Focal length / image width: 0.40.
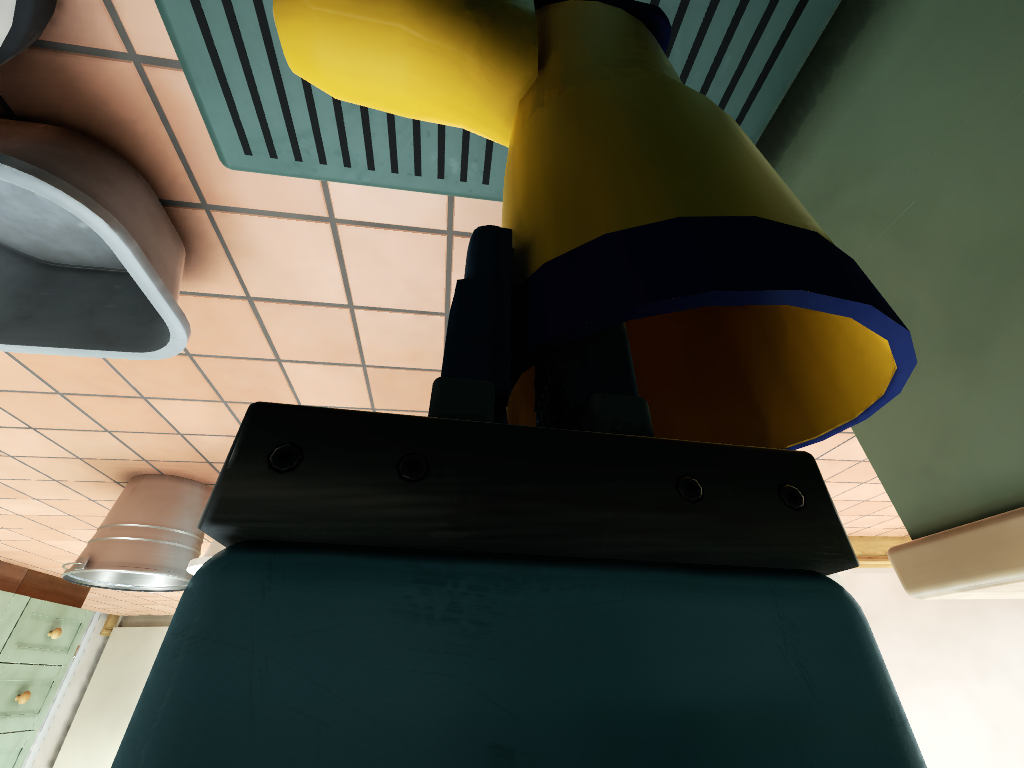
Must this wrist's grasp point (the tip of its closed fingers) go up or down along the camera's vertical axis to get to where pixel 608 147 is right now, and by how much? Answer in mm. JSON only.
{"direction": "up", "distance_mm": 33}

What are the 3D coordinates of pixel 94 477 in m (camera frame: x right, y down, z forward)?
(-1.155, 0.259, 1.193)

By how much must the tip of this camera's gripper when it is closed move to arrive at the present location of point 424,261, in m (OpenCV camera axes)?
(-0.130, -0.147, 0.492)

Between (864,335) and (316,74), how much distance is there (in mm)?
256

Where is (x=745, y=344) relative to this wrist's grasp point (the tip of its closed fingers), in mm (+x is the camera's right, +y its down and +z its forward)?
(79, 15, 24)

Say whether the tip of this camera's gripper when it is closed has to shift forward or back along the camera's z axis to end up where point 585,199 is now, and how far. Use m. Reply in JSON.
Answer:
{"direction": "back", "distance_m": 0.023}

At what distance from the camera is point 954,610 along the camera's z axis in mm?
1854

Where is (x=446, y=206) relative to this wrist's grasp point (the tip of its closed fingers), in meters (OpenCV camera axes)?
(-0.087, -0.197, 0.421)

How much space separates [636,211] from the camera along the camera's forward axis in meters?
0.096

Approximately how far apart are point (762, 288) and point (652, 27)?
0.228 meters

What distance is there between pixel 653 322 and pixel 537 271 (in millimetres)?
91

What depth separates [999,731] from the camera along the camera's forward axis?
5.288 feet

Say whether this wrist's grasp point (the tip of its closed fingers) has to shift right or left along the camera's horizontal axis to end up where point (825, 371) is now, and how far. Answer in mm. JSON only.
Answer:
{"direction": "right", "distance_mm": 88}

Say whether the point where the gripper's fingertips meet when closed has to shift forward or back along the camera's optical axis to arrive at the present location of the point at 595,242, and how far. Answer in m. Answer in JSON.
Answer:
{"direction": "back", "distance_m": 0.035}

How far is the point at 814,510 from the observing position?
2.74 inches

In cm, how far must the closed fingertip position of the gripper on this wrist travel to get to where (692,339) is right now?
7.6

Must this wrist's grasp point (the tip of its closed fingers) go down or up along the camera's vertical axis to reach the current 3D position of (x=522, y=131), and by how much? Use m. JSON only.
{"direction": "up", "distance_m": 0.060}

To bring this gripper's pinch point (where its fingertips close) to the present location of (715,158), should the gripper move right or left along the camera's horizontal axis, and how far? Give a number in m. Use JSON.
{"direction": "right", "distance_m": 0.047}

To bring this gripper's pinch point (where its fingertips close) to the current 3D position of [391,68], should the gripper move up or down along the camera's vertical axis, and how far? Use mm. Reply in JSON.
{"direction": "up", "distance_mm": 119}

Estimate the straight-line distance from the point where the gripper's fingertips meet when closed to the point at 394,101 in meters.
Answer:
0.158
